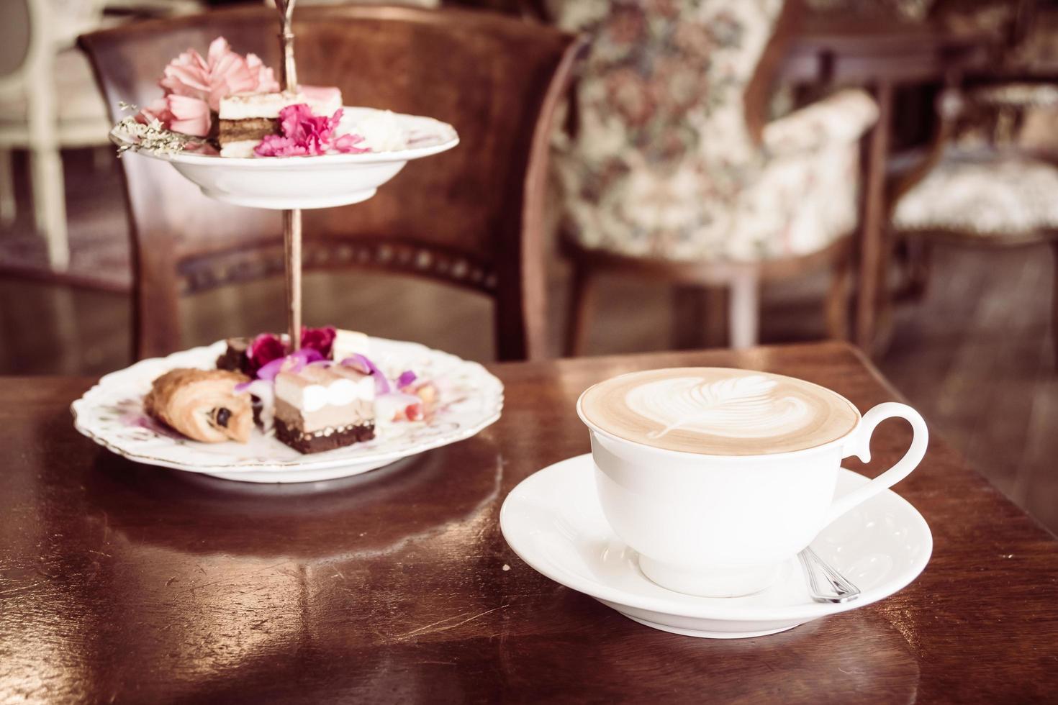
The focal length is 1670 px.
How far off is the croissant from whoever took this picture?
Close to 755 millimetres.
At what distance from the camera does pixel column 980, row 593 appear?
Pixel column 980, row 593 sits about 647 millimetres away.
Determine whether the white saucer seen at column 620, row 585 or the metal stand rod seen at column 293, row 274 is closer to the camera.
The white saucer is in front.
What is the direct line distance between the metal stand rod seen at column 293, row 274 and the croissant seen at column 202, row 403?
84 millimetres or so.
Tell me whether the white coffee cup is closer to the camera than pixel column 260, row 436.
Yes
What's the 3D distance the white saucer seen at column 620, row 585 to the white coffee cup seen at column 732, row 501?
Close to 56 millimetres.
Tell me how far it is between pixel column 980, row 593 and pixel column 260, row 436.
About 332 millimetres.
